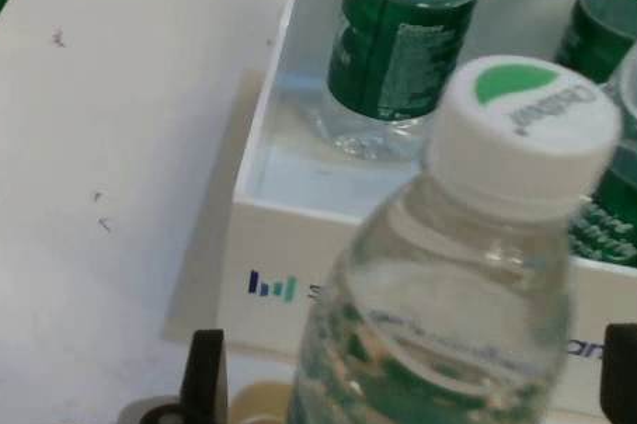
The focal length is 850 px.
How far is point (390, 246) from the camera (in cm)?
17.5
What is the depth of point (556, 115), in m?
0.151
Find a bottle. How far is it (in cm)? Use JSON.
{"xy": [432, 348], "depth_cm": 17.4}
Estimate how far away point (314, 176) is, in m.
0.425
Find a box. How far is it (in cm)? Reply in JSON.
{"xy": [286, 162], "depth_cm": 43.0}
